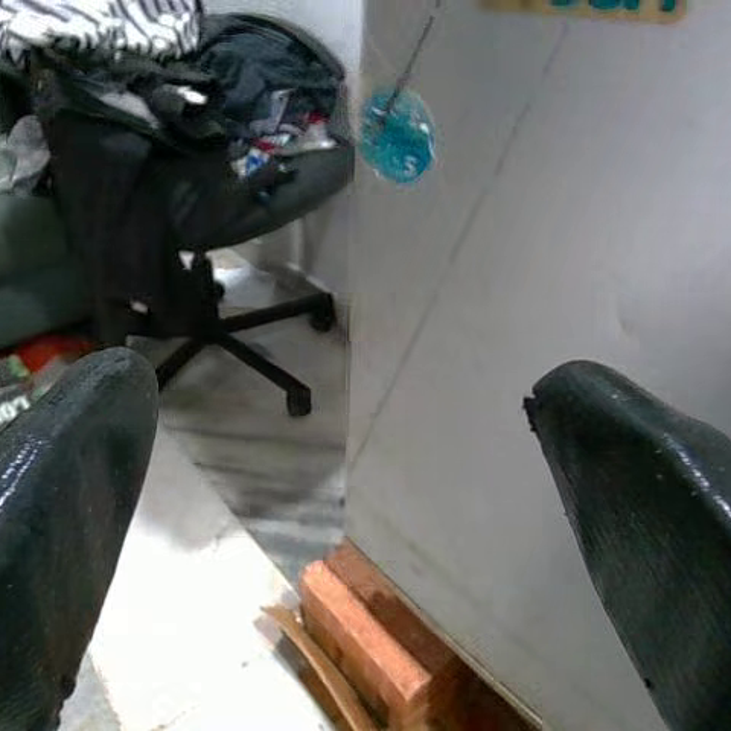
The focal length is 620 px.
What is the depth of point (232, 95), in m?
1.009
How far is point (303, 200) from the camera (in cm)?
104.4
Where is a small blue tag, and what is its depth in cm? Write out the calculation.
Pixel: (398, 134)
Edge pixels: (397, 96), (397, 181)
Size in the image = 181 - 96 = 85 px
Physical size: about 5.3 cm
Distance = focal length * physical size / size in the image = 620 * 5.3 / 85 = 38.7 cm
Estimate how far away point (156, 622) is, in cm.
89.3
